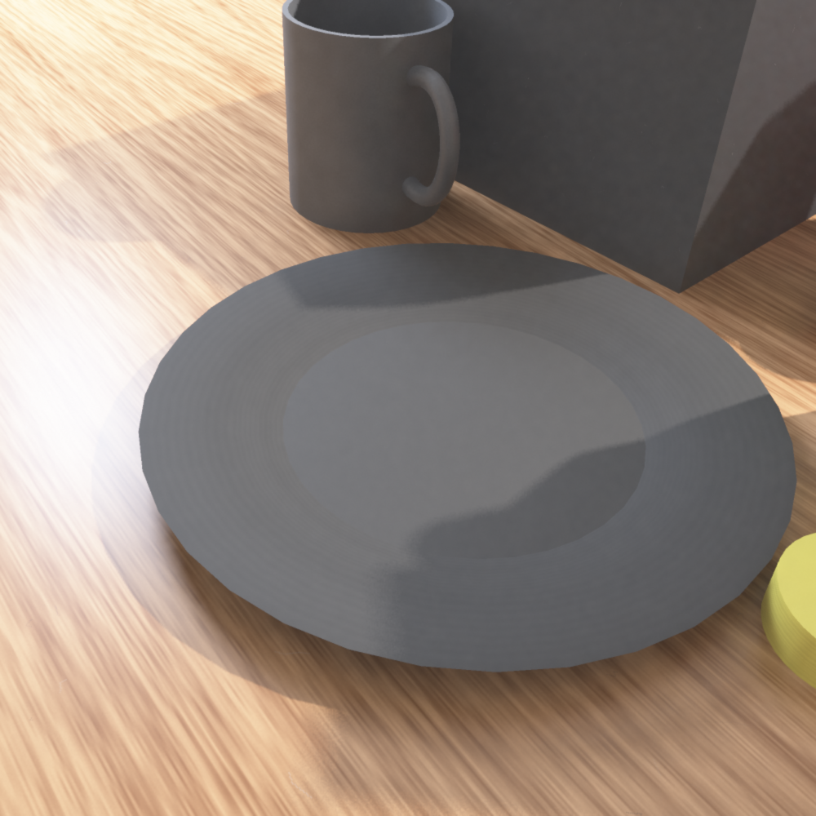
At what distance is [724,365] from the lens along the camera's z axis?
0.401 meters

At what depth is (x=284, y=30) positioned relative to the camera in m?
0.469

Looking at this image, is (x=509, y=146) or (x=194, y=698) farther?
(x=509, y=146)

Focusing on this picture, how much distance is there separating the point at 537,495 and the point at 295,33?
262mm

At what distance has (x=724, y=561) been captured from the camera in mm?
314

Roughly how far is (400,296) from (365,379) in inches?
2.39

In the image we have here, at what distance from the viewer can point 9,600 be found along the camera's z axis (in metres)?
0.307

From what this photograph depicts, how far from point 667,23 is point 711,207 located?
88mm

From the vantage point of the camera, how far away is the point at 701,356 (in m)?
0.408

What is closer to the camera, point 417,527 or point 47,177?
point 417,527

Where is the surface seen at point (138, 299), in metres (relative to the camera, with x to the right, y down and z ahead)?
(-0.129, -0.052, 0.448)

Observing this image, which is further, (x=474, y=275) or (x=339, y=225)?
(x=339, y=225)

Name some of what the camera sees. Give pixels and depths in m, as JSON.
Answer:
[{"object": "plate", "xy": [467, 457], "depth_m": 0.364}]

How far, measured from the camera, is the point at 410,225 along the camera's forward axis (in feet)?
1.685

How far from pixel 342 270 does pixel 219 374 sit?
95 millimetres

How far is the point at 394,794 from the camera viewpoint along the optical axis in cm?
26.1

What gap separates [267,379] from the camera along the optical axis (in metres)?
0.391

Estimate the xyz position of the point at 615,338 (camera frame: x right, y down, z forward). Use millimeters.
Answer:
(94, -32, 422)
